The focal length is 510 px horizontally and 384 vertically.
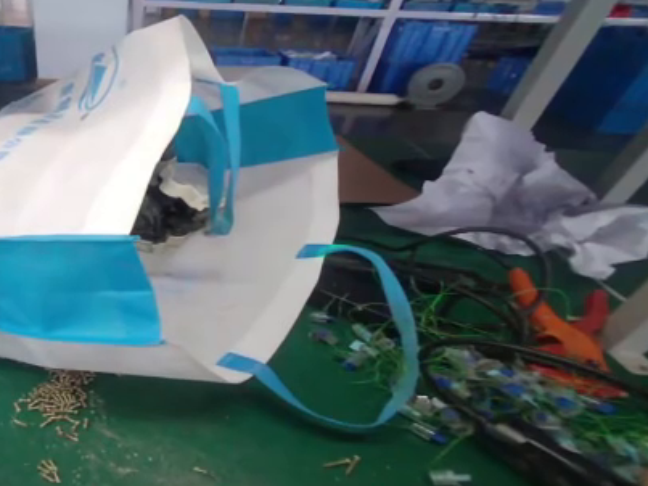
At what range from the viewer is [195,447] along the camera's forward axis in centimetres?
35.8

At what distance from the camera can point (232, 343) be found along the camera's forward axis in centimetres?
42.4

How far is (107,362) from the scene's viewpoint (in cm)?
32.9

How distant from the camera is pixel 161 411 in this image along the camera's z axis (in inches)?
14.98

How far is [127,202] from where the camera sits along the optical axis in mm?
266

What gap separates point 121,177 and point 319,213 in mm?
313

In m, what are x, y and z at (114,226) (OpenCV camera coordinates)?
(-0.107, -0.012, 0.256)

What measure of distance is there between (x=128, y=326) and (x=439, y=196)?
0.557 metres

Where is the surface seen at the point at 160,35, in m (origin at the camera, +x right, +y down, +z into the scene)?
(-0.111, -0.200, 0.352)

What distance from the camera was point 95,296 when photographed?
0.280 meters

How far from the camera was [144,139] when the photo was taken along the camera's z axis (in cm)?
31.4

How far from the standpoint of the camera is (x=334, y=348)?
49.9cm

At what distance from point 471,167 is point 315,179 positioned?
0.247 metres

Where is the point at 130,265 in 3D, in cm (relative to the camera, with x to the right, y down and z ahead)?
(-10.1, 1.7, 26.6)

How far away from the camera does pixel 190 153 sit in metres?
0.639

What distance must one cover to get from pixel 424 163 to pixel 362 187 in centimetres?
32.2
